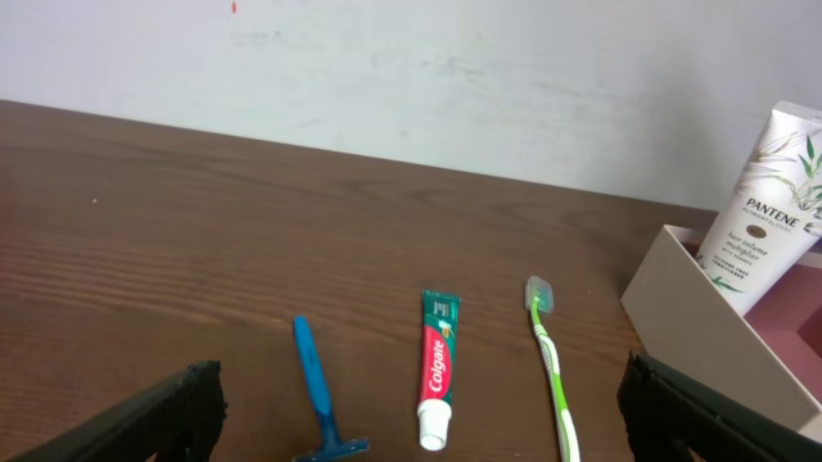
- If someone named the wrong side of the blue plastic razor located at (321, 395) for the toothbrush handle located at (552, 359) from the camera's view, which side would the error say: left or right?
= left
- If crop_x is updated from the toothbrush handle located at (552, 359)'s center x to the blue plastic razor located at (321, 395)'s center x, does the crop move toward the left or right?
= left
